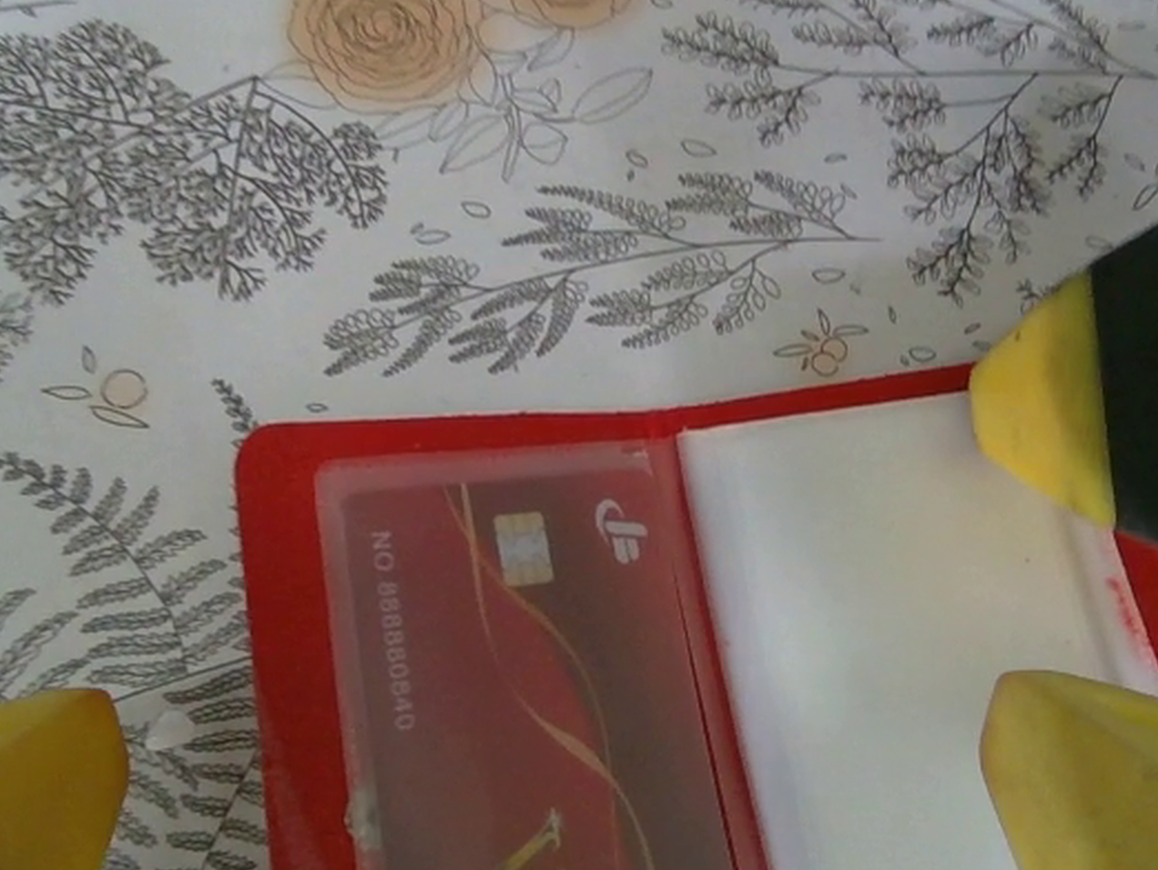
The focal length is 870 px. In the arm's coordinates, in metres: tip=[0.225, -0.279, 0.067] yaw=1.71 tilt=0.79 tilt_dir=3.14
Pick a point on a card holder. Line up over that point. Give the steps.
Card holder: at (285, 607)
Going straight down, the gripper lands at: (521, 719)
Offset right in the picture ≈ -0.032 m
Offset up in the picture ≈ 0.015 m
Picture right, in the arm's axes = (cos(yaw), sin(yaw)) = (cos(1.71), sin(1.71)) = (-0.139, 0.990)
Picture up, in the arm's axes = (-sin(yaw), cos(yaw)) = (-0.990, -0.139)
Move = offset right * picture right + offset up * picture up = -0.032 * (-0.139, 0.990) + 0.015 * (-0.990, -0.139) = (-0.010, -0.034) m
Target = tip + move = (0.225, -0.279) + (-0.010, -0.034) = (0.215, -0.313) m
Distance to move = sqrt((-0.010)^2 + (-0.034)^2) = 0.035 m
Lined up before moving (within 0.02 m)? 0.035 >= 0.02, so no
